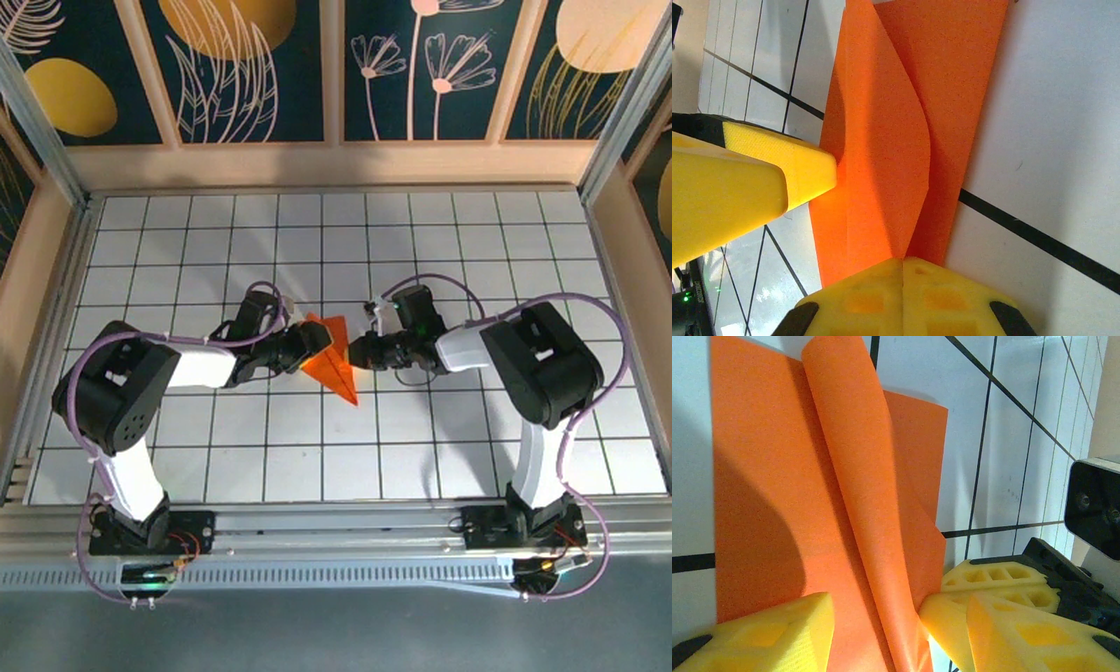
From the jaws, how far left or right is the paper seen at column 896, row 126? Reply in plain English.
The horizontal offset in the image from the tool tip to the paper seen at column 896, row 126 is 0.2 cm left.
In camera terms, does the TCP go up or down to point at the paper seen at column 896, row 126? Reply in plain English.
To point straight at the paper seen at column 896, row 126, the robot's hand shifts in its camera picture up.
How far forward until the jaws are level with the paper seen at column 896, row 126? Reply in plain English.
Along the gripper's pointing direction, the paper seen at column 896, row 126 lies ahead of the fingertips by 3.1 cm.
